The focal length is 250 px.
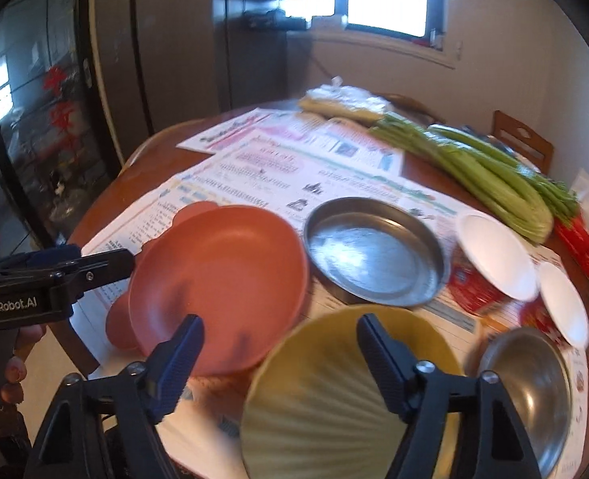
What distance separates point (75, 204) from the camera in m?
0.966

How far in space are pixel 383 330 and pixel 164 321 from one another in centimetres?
15.2

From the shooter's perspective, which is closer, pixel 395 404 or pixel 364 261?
pixel 395 404

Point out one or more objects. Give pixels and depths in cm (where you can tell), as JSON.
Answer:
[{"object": "steel pan", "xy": [377, 252], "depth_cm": 22.7}, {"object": "yellow ribbed bowl", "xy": [325, 393], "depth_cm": 13.3}, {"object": "steel bowl", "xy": [534, 397]}]

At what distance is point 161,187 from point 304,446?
0.328 m

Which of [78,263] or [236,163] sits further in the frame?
[236,163]

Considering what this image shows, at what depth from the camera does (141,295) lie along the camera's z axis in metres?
0.160

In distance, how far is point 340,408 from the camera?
0.126 m

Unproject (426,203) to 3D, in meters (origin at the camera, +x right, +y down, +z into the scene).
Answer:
(0.178, -0.050, 0.295)

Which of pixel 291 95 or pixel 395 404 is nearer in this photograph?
pixel 395 404

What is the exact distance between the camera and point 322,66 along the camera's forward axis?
3.746 feet

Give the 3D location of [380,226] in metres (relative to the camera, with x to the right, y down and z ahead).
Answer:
(0.092, -0.015, 0.255)

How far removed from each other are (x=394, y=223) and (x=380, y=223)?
0.053 ft

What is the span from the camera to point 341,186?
1.013ft

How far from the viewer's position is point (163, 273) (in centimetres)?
18.5

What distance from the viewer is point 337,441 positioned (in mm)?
110

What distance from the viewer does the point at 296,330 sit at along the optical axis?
0.467ft

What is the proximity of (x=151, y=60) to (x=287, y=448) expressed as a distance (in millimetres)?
1291
